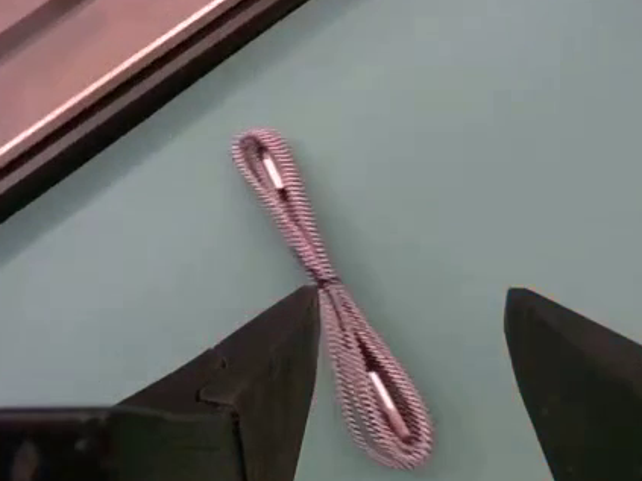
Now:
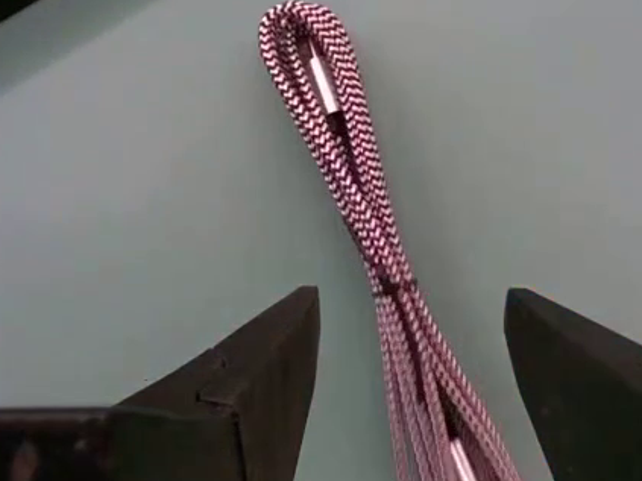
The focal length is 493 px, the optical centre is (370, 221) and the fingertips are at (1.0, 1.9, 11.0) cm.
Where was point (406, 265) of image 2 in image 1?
[331, 268]
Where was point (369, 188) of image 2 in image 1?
[304, 227]
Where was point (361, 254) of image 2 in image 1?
[302, 265]
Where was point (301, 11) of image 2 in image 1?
[258, 133]
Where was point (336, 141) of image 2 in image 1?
[283, 204]
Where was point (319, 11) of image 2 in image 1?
[269, 132]
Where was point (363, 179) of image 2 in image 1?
[300, 222]
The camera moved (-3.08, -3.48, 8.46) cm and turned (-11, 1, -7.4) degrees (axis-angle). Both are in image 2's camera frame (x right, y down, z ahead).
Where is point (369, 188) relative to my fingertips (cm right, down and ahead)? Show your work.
Same point in image 1: (304, 227)
Lens distortion: small
Without the rotation = (304, 227) rotated by (11, -1, 7.4) degrees = (300, 122)
Parallax in x = 300 - 369 = -69 px
Pixels from centre = 300 - 370 = -70 px
Depth = (focal length · move right - pixels from centre · move ahead) / parallax = (493 · (-3.08) - (-70) · 8.46) / (-69) = (-1518.44 - (-592.2)) / (-69) = -926.24 / (-69) = 13.4 cm
Right of the camera = (x - centre x) · depth / focal length = (369 - 370) · 13.4 / 493 = 0.0 cm
Down from the camera = (y - centre y) · depth / focal length = (188 - 221) · 13.4 / 493 = -0.9 cm
Offset = (right, down, depth) - fingertips = (0.0, -0.9, 13.4) - (1.0, 1.9, 11.0) = (-1.0, -2.8, 2.4) cm
Would the fingertips close on that exact spot? no
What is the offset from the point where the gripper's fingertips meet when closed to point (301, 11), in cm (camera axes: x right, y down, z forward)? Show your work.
Same point in image 1: (258, 133)
Lens distortion: small
Without the rotation = (258, 133) rotated by (11, -1, 7.4) degrees = (262, 15)
Parallax in x = 262 - 301 = -39 px
Pixels from centre = 262 - 370 = -108 px
Depth = (focal length · move right - pixels from centre · move ahead) / parallax = (493 · (-3.08) - (-108) · 8.46) / (-39) = (-1518.44 - (-913.68)) / (-39) = -604.76 / (-39) = 15.5 cm
Right of the camera = (x - centre x) · depth / focal length = (301 - 370) · 15.5 / 493 = -2.2 cm
Down from the camera = (y - centre y) · depth / focal length = (11 - 221) · 15.5 / 493 = -6.6 cm
Offset = (right, down, depth) - fingertips = (-2.2, -6.6, 15.5) - (1.0, 1.9, 11.0) = (-3.2, -8.5, 4.5) cm
Would the fingertips close on that exact spot? no
